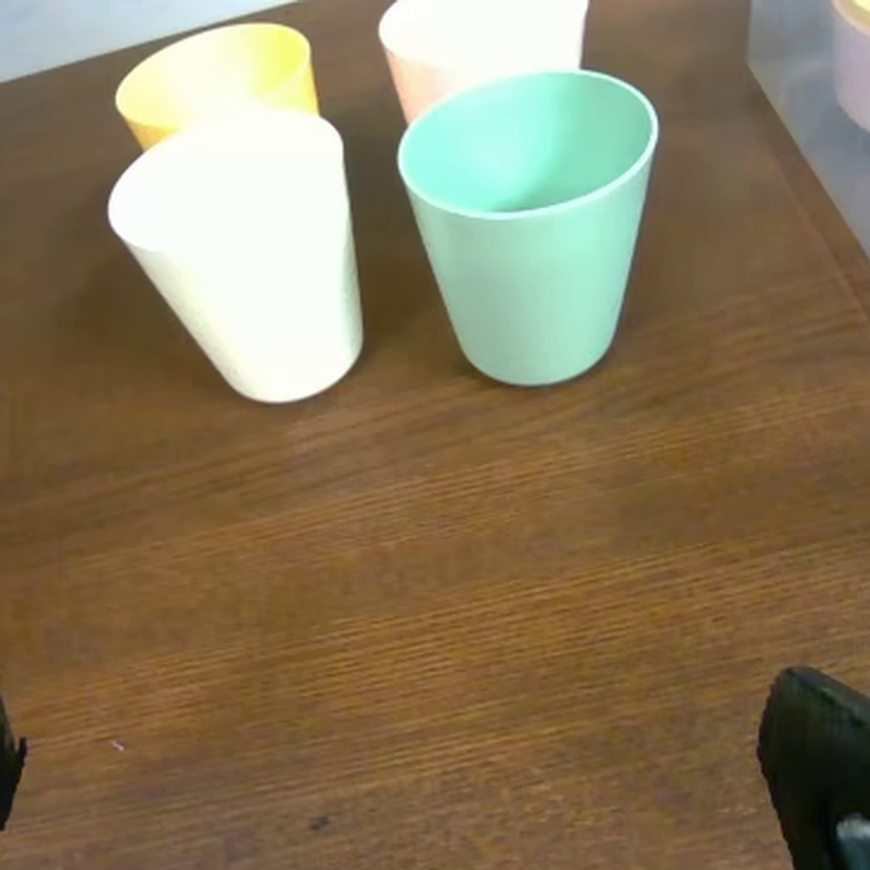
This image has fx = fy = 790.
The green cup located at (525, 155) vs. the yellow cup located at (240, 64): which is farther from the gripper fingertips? the yellow cup
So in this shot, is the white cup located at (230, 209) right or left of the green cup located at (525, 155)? left
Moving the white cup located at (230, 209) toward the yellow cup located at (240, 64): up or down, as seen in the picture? up
